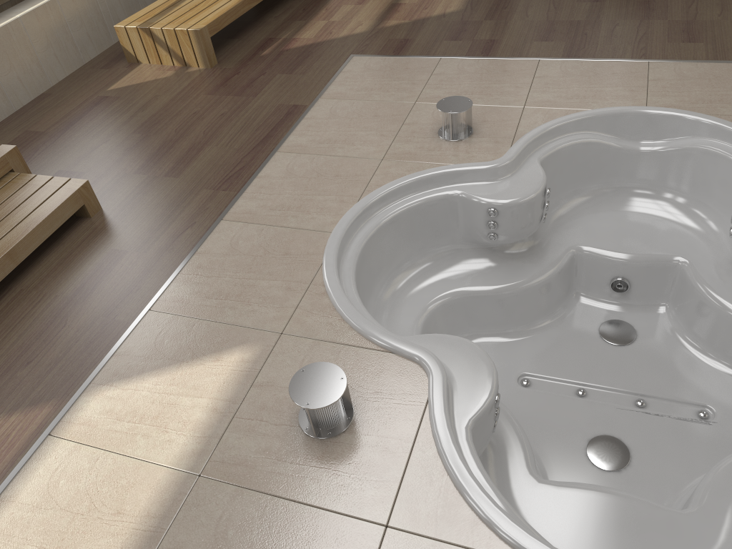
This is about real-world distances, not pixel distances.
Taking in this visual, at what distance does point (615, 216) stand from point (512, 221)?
63 centimetres

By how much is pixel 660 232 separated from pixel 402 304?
114cm

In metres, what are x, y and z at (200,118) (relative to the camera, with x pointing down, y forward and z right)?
(-0.77, 3.13, -0.82)

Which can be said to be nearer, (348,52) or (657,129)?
(657,129)

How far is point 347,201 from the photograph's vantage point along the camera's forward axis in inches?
95.4

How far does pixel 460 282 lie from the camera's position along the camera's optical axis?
2.58 meters

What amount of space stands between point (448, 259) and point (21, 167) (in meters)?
1.85

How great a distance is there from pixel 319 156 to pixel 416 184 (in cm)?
48

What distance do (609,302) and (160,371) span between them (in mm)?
1851

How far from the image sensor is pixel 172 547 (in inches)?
57.7

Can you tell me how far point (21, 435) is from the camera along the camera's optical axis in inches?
69.8

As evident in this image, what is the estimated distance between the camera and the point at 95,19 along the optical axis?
393cm

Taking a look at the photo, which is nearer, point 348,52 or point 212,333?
point 212,333

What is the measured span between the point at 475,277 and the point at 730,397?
102cm

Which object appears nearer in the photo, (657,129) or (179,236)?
(179,236)

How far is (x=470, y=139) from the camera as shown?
2652 mm

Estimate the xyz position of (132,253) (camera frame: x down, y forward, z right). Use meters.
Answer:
(-0.08, 2.35, -0.87)

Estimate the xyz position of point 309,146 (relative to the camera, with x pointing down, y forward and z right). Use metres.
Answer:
(-0.56, 2.78, -0.25)

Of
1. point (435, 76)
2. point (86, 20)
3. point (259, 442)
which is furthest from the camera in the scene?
point (86, 20)

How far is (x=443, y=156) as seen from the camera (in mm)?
2578

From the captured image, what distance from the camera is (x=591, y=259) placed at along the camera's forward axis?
2.65 meters

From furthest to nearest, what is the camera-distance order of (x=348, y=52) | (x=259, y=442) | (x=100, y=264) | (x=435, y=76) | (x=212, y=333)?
(x=348, y=52)
(x=435, y=76)
(x=100, y=264)
(x=212, y=333)
(x=259, y=442)

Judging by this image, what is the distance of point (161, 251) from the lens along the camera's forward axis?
92.0 inches
